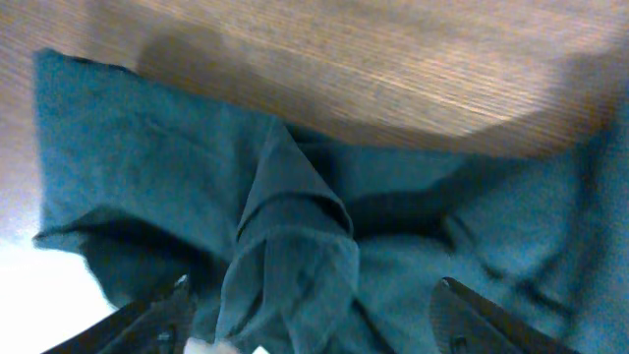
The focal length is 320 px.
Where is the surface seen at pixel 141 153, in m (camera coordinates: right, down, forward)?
(-0.105, -0.014, 0.196)

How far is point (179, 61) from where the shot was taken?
0.228 metres

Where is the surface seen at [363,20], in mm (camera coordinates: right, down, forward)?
(31, -93, 189)

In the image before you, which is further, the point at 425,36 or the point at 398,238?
the point at 425,36

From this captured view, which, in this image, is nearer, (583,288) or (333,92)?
(583,288)

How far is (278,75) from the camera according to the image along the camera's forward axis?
207 mm

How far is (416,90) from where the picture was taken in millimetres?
184

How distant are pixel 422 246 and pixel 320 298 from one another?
0.058 m

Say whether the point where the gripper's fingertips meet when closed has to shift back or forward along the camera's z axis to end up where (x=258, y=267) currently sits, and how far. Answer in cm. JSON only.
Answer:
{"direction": "forward", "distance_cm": 5.9}

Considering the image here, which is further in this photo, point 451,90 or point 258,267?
point 451,90

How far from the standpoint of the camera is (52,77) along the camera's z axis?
0.190m

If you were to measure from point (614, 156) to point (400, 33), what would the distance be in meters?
0.117

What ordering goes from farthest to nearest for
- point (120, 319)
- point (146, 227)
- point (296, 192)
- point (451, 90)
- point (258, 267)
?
point (146, 227), point (451, 90), point (258, 267), point (296, 192), point (120, 319)

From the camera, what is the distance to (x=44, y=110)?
0.195 m

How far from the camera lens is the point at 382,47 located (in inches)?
7.37

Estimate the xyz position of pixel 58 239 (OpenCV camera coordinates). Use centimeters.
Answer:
(-18.5, 4.6, 23.1)

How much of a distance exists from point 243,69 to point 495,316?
198mm

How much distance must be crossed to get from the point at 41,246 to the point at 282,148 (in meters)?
0.227

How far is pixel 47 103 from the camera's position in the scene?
19.4 cm

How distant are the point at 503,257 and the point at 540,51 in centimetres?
10.9

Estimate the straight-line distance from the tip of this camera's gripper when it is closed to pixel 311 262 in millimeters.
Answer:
71

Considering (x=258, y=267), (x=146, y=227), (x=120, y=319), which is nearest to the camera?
(x=120, y=319)

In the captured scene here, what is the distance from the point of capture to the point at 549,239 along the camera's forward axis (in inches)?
5.48

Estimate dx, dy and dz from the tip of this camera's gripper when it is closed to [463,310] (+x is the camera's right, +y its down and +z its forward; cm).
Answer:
(3.7, -0.3, -1.9)

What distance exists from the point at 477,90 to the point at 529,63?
0.091ft

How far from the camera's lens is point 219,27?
21.7 centimetres

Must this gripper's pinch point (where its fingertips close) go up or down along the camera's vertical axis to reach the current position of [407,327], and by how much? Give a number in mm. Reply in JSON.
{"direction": "down", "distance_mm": 44}
